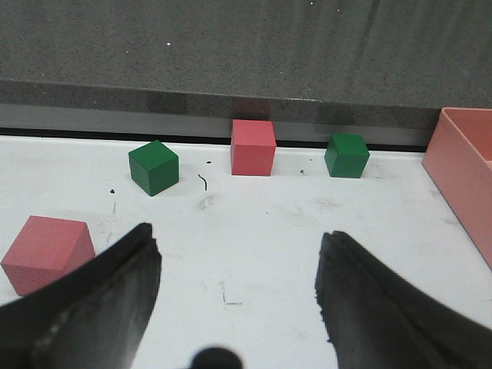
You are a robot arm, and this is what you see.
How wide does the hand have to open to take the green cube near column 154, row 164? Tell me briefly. Something like 7.1 cm.
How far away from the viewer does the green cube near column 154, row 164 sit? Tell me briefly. 49.3 cm, roughly.
